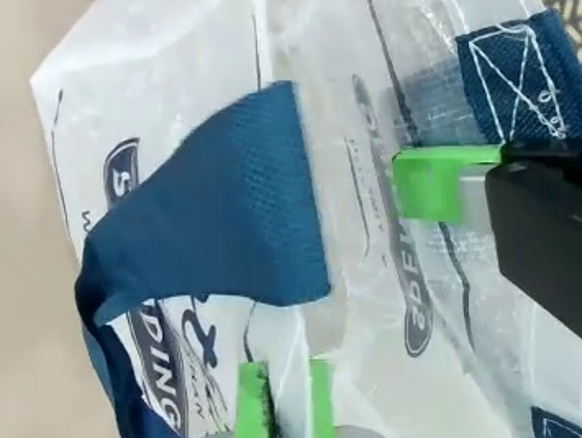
**Tell me the distance from the viewpoint to the surface at 505,117. (Unit: centimeters) No need to be exact. Just the number.**
15

**How far back from the lens is the surface at 33,109? (Unit: centimeters) No need to be exact. Just the number.**
35

**Looking at this photo, what's the depth of the surface at 563,104? (Unit: centimeters) No need to be exact. Just the number.**
14

**6 cm: is the surface at 441,156 farther than that from the camera? Answer yes or no.**
yes

**How far into the scene is the surface at 22,282, counting from the camera? (Unit: centimeters) No need to be exact. Just the number.**
35

